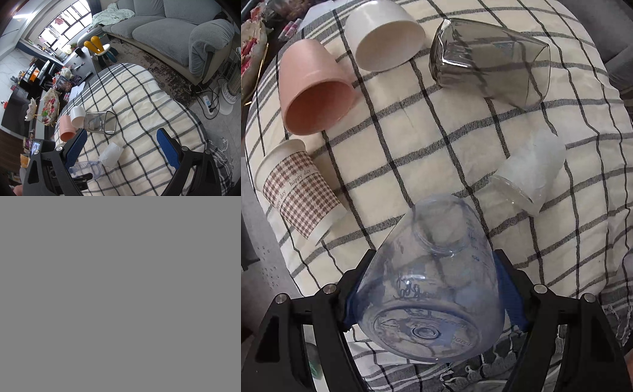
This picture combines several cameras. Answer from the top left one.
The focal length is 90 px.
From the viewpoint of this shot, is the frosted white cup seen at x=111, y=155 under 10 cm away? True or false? False
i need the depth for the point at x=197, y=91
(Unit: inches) 23.0
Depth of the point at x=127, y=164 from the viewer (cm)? 21.3
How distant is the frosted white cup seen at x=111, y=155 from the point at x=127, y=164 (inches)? 2.2
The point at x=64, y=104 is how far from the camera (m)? 0.641
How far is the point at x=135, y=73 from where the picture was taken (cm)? 33.0
